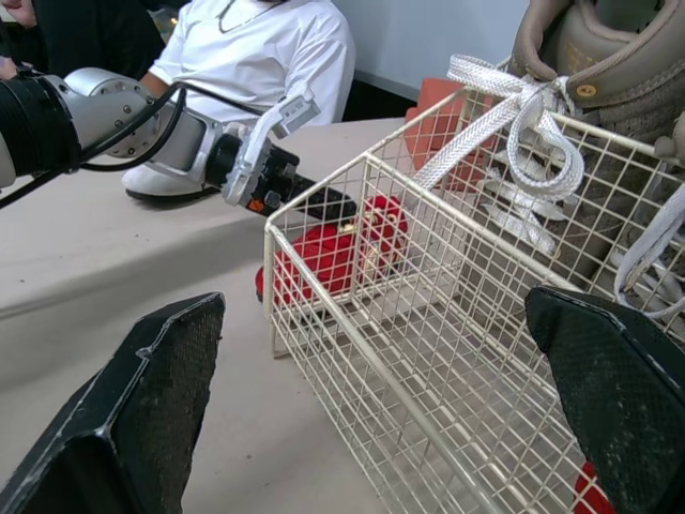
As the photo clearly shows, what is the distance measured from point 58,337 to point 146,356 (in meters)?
0.28

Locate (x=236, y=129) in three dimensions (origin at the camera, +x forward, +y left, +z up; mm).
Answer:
(357, 91, 112)

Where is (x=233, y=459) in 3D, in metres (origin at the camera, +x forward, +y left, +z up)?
(0.231, 0.060, -0.112)

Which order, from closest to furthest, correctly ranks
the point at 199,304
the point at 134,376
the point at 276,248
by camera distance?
1. the point at 134,376
2. the point at 199,304
3. the point at 276,248

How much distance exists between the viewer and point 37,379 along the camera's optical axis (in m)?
0.26

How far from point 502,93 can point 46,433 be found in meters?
0.24

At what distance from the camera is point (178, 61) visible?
1.01 meters

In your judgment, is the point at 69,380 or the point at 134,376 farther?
the point at 69,380

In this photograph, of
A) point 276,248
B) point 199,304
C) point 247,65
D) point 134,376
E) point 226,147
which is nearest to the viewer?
point 134,376

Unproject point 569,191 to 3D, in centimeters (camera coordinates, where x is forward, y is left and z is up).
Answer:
(16.5, -9.1, 2.7)

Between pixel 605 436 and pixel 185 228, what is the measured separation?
39.8 centimetres

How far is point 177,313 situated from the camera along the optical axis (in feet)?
0.26

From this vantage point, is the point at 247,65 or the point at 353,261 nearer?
the point at 353,261

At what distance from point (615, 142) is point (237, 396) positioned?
0.824 feet

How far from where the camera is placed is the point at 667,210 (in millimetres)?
155

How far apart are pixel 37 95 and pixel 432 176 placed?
24.6 centimetres

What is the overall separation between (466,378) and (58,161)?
31.0 centimetres

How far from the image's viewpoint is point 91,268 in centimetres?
34.8

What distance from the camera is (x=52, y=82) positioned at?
0.27m

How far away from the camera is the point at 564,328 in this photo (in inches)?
3.34

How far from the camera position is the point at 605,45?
7.46 inches

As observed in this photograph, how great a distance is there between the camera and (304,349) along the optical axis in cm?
29.1

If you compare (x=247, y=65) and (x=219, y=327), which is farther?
(x=247, y=65)
